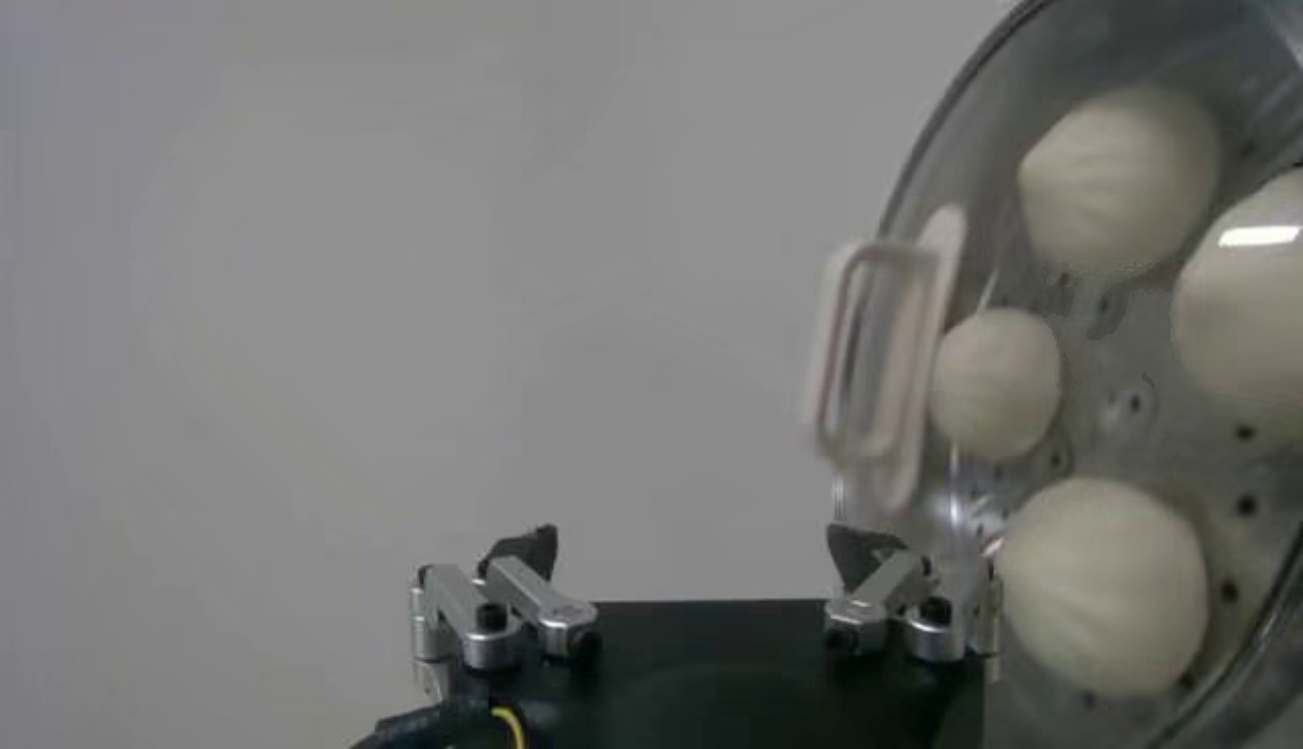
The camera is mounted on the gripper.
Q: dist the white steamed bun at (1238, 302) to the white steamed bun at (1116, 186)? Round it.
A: 4 inches
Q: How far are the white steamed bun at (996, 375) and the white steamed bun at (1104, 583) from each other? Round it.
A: 5 inches
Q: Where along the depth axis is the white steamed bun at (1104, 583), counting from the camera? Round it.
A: 9 inches
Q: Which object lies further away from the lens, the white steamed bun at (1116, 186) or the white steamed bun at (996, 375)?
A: the white steamed bun at (996, 375)
